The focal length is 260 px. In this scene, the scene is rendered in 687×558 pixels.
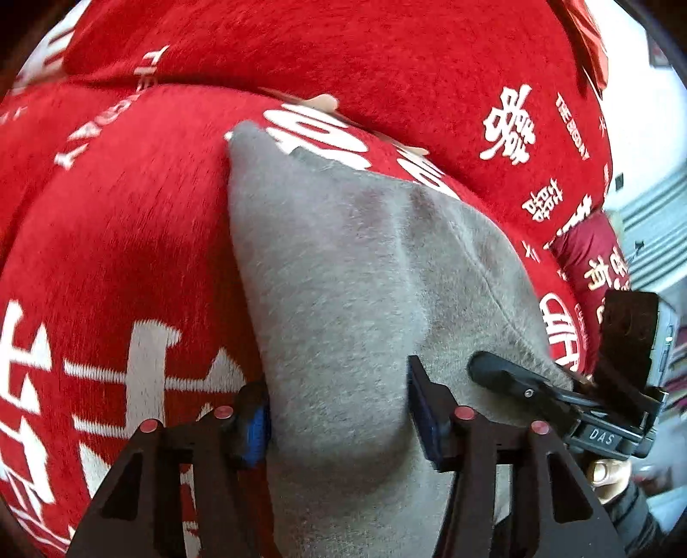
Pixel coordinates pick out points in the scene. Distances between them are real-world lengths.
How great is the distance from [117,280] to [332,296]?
4.34 inches

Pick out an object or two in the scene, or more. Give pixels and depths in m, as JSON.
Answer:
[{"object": "red printed blanket", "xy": [129, 236], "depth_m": 0.110}, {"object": "grey garment", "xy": [343, 265], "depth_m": 0.116}]

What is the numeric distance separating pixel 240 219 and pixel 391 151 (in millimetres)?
322

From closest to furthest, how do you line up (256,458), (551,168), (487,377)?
(256,458), (487,377), (551,168)

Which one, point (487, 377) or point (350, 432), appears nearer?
point (350, 432)

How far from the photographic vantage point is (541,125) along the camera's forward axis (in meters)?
0.379

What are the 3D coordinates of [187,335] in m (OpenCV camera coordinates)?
(-0.074, 0.020, 0.108)

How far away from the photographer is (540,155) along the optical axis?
43.8cm

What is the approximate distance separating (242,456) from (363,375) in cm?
5.2

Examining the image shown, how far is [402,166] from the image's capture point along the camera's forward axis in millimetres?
342

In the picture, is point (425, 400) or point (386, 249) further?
point (386, 249)

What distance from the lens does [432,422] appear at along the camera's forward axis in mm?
76

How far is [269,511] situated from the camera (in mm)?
86

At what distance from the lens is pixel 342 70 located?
244 millimetres

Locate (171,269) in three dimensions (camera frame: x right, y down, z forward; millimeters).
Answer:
(-90, -12, 116)

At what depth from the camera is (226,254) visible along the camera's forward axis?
136mm

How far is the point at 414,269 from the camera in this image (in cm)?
15.3

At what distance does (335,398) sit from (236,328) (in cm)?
6.3
